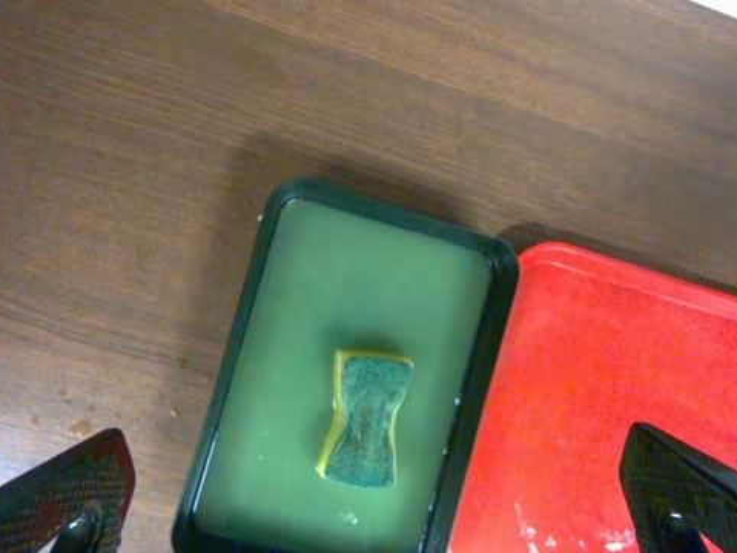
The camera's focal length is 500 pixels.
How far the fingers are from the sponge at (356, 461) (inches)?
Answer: My estimate: 11 in.
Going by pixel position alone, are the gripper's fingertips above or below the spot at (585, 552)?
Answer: The gripper's fingertips appear above the spot at (585, 552) in the frame.
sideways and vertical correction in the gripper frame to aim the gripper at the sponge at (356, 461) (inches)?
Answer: You'd move 1 in left and 8 in down.
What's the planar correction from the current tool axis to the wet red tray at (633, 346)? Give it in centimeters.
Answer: Move 21 cm right and 17 cm down.
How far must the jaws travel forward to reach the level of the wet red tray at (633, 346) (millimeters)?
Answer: The wet red tray at (633, 346): 283 mm.
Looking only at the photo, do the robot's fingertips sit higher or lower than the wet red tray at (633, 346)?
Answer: The robot's fingertips are lower in the photo.
